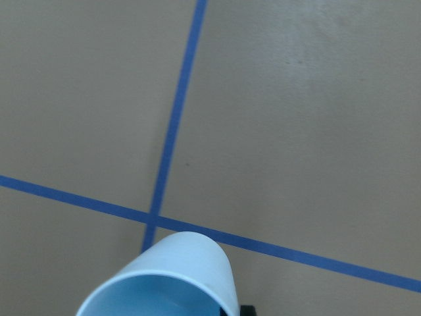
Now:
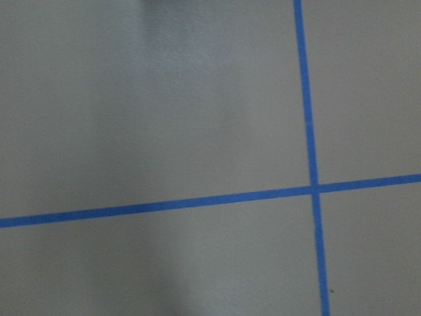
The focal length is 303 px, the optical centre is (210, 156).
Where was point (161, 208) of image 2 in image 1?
[396, 283]
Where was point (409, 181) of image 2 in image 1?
out of view
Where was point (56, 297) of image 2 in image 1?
out of view
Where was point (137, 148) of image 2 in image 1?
[389, 197]
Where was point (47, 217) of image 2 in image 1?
[253, 243]
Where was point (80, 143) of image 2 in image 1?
[319, 168]
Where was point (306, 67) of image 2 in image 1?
out of view
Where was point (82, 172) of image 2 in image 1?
[311, 204]
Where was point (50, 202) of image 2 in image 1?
[262, 227]
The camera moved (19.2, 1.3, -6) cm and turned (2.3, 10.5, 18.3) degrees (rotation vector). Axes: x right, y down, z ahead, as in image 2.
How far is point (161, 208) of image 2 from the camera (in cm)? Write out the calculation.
Match in image 1: (396, 283)
Lens distortion: small
Corrected for the turn = (396, 283) rotated by (-2.3, -10.5, -18.3) degrees = (358, 233)
Shift in x = 358 - 161 = 197 px
Pixels from centre = 358 - 210 = 148 px
Depth = (focal length * move right - pixels from centre * move ahead) / shift = (303 * 19.2 - 148 * (-6)) / 197 = (5817.6 - (-888)) / 197 = 6705.6 / 197 = 34.0 cm
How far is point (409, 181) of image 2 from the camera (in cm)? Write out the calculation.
Match in image 1: out of view, so can't triangulate
Estimated depth ≈ 36.7 cm
